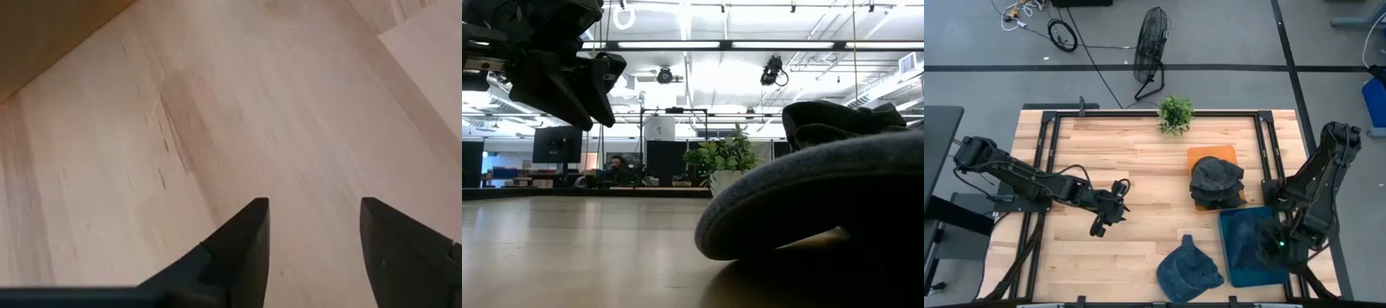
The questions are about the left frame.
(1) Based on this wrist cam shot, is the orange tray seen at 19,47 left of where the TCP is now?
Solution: yes
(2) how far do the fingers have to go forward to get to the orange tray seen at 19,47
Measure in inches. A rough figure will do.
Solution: ~7 inches
